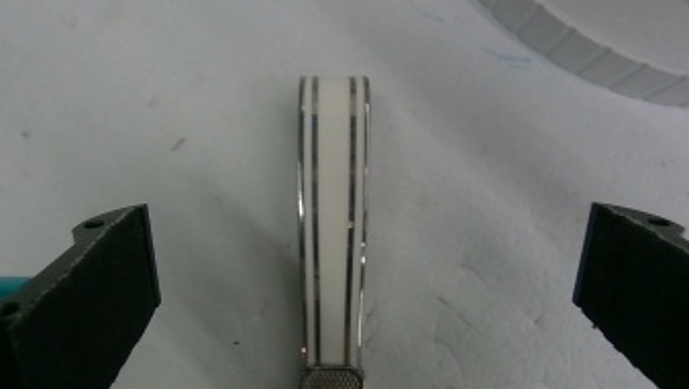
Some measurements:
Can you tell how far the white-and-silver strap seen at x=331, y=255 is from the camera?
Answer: Approximately 4.4 inches.
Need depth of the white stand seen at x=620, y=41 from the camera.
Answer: Approximately 4.7 inches.
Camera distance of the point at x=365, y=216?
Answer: Approximately 4.7 inches.
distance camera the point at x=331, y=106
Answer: Approximately 4.6 inches.
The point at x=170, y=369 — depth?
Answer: Approximately 4.5 inches.
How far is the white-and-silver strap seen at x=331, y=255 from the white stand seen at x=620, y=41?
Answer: Approximately 3.6 inches.
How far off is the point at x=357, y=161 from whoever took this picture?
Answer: Approximately 4.5 inches.
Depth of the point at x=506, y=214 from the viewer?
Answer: Approximately 4.9 inches.
